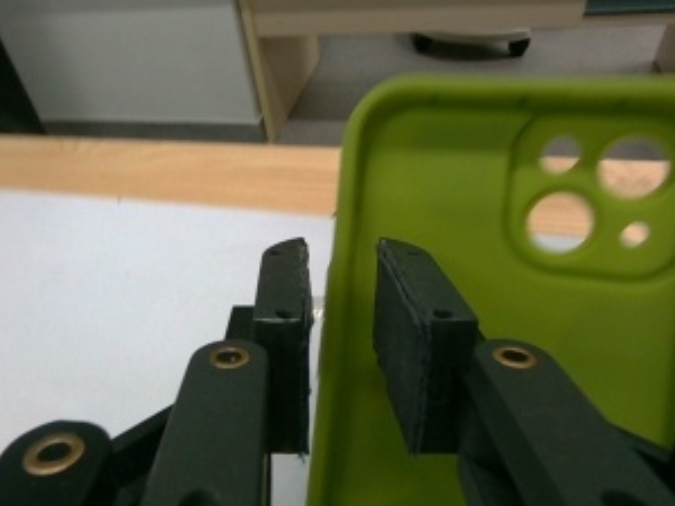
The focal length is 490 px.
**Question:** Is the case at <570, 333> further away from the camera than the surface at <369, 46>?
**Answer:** No

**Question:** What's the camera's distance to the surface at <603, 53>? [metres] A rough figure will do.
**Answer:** 1.69

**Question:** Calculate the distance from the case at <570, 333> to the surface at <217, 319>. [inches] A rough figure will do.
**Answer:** 6

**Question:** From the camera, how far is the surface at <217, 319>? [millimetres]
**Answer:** 218

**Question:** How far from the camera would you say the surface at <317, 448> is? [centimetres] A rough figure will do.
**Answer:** 11

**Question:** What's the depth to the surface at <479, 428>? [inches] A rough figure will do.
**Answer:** 3

